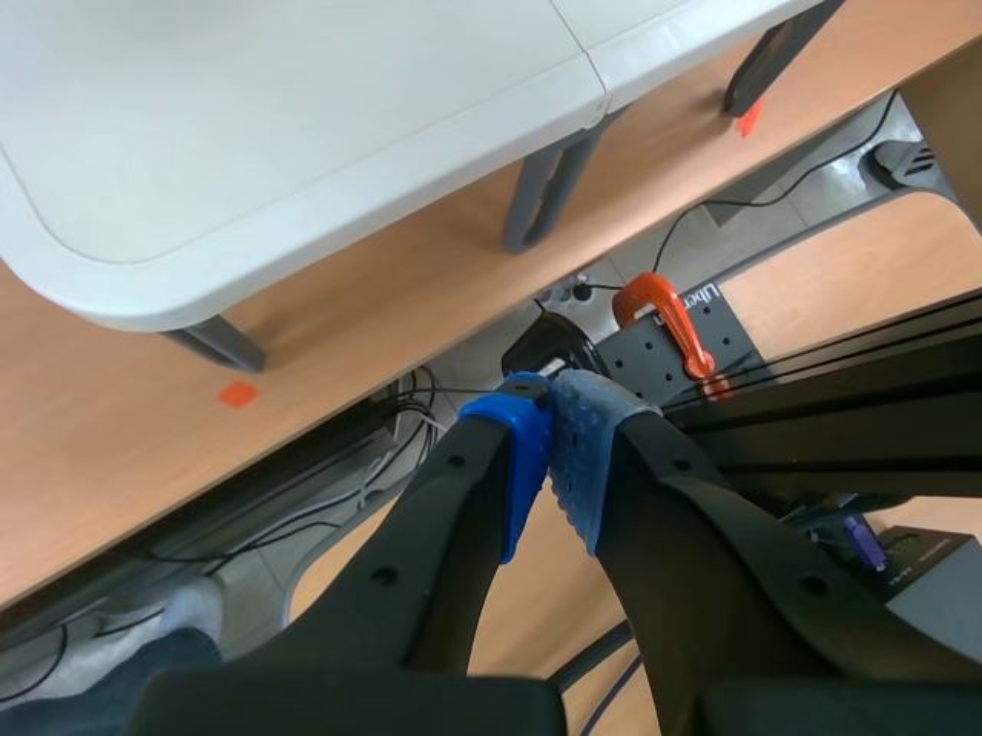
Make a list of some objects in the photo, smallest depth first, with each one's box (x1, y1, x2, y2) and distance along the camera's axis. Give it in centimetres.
1. white folding table: [0, 0, 818, 370], 25.9 cm
2. orange tape piece: [218, 380, 259, 409], 46.7 cm
3. orange clamp: [612, 271, 715, 380], 49.6 cm
4. orange tape piece: [736, 100, 763, 140], 56.2 cm

